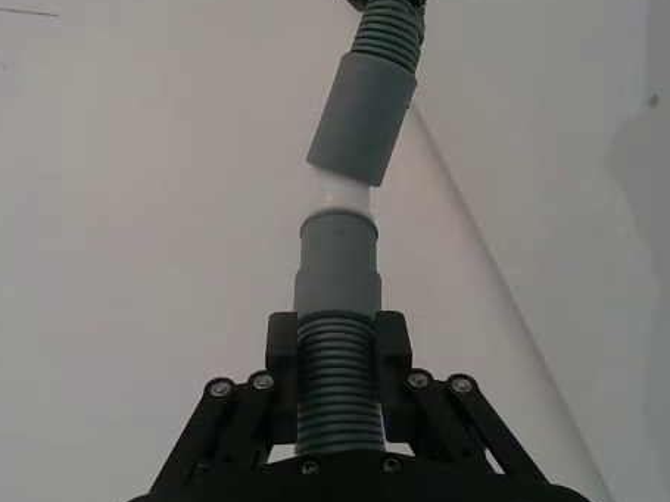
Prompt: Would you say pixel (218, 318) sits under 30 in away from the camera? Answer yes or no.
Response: yes

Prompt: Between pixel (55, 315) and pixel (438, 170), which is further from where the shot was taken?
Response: In terms of distance to the camera, between pixel (438, 170) and pixel (55, 315) the larger belongs to pixel (438, 170).

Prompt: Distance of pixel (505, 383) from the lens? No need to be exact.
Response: Relative to the camera, pixel (505, 383) sits at a depth of 17 in.

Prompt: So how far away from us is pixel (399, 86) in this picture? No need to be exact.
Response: In camera coordinates, pixel (399, 86) has a depth of 7 in.

